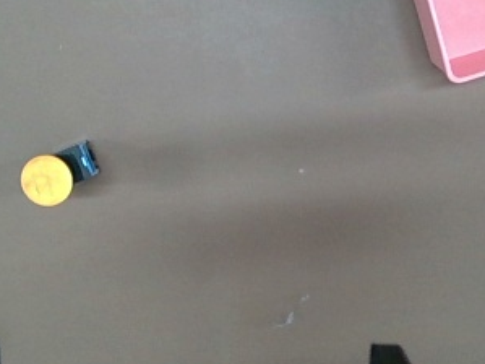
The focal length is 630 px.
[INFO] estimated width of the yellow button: 0.039 metres
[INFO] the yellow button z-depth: 0.470 metres
